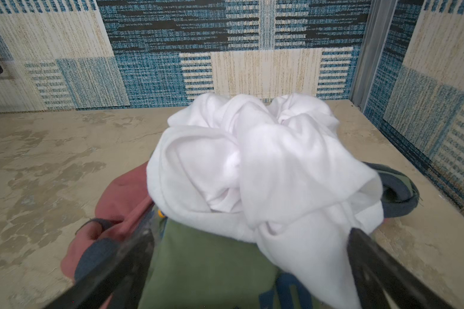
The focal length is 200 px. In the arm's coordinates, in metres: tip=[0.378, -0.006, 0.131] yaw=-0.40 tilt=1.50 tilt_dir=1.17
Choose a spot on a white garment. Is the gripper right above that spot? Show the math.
White garment: pixel (256, 176)
Going straight down, the gripper lands: below the image
Gap right in the image ~ 0.005 m
Gap up in the image ~ 0.028 m
Image right, in the arm's axes = (cos(yaw), sin(yaw)) = (cos(-0.40), sin(-0.40)) = (0.921, -0.389)
Image up, in the arm's axes = (-sin(yaw), cos(yaw)) = (0.389, 0.921)
Move = gap right * image right + gap up * image up = 0.005 * (0.921, -0.389) + 0.028 * (0.389, 0.921) = (0.015, 0.024) m
Target = tip + move = (0.378, -0.006) + (0.015, 0.024) = (0.393, 0.018) m
Distance to move = sqrt(0.015**2 + 0.024**2) = 0.028 m
Lined up (within 0.02 m)? 0.028 >= 0.02, so no
